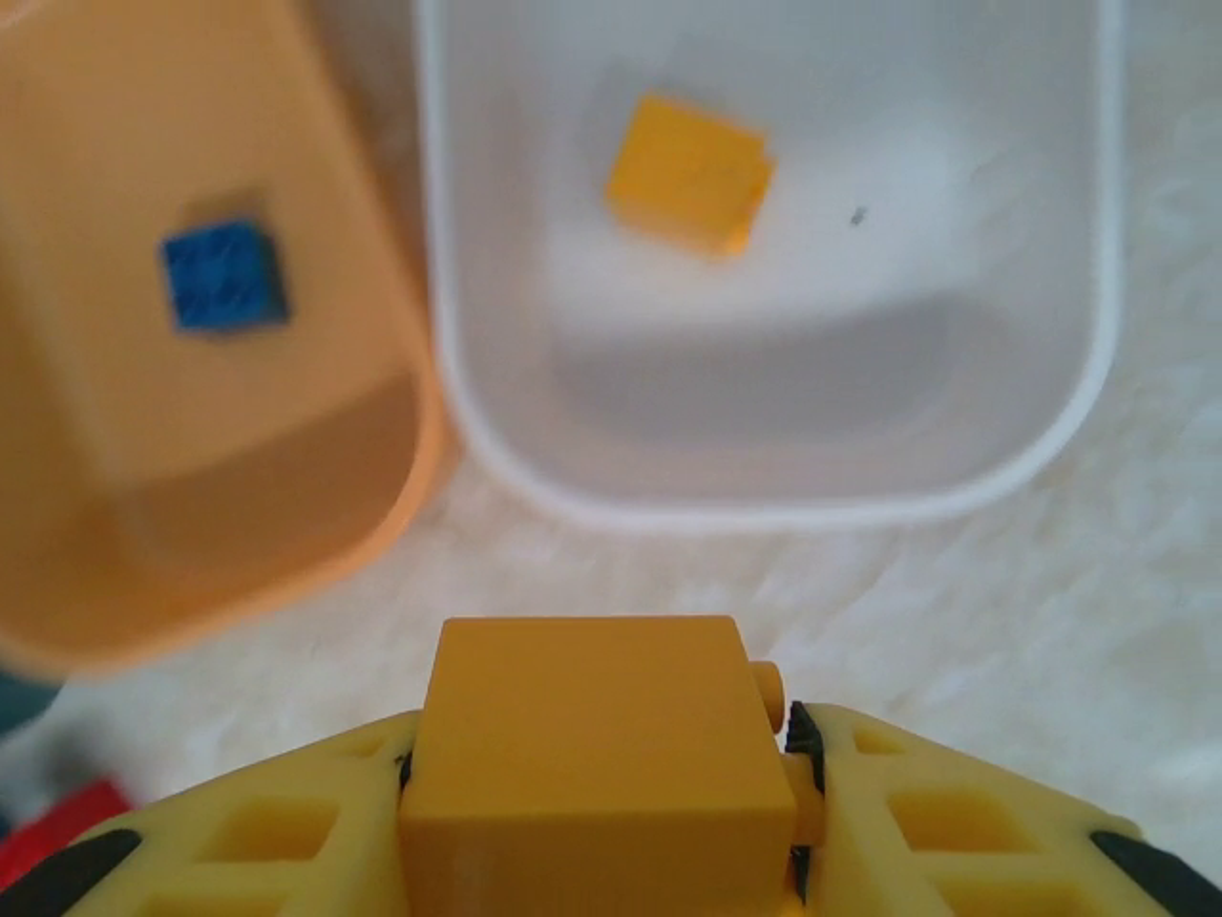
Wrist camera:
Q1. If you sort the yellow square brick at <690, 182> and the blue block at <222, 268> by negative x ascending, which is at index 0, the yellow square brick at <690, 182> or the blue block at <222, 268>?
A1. the yellow square brick

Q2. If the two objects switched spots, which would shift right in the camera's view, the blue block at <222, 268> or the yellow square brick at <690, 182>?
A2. the blue block

